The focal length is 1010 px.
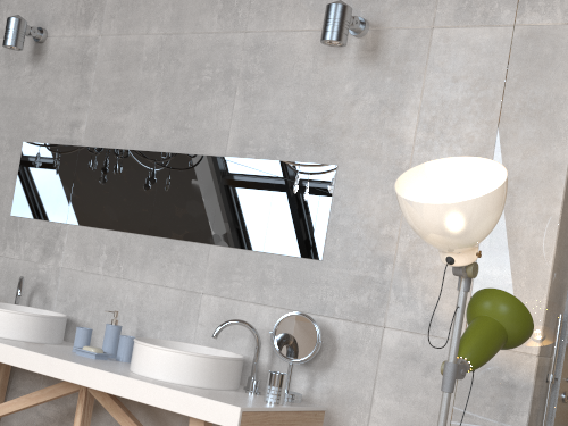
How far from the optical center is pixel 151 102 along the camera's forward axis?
456 centimetres

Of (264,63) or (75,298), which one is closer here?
(264,63)

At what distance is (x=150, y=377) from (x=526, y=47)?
5.85ft

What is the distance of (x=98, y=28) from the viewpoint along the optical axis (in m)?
4.82

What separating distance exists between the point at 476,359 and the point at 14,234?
3.00 m

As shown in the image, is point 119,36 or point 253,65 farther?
point 119,36

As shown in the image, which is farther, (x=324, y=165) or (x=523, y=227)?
(x=324, y=165)

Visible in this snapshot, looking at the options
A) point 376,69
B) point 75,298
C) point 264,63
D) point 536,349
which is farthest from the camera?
point 75,298

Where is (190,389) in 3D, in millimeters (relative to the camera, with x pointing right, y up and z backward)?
(-341, -641, -3637)

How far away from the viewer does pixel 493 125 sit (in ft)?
12.0

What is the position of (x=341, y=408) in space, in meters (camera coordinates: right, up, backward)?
(0.21, -0.74, -3.81)

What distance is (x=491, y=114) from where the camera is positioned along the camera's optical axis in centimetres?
366

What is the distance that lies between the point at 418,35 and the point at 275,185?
81 cm

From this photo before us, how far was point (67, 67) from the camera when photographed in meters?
4.90

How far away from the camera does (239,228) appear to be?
418cm

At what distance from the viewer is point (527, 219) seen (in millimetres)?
2871

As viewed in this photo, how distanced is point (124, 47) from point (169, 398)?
6.18 ft

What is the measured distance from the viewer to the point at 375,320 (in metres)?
3.79

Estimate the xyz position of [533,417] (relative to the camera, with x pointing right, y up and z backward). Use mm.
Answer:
(670, -553, -2777)

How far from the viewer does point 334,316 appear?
153 inches

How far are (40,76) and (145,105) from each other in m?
0.75

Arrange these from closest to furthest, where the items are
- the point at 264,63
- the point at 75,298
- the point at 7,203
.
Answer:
the point at 264,63
the point at 75,298
the point at 7,203

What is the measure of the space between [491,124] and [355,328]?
0.90 metres
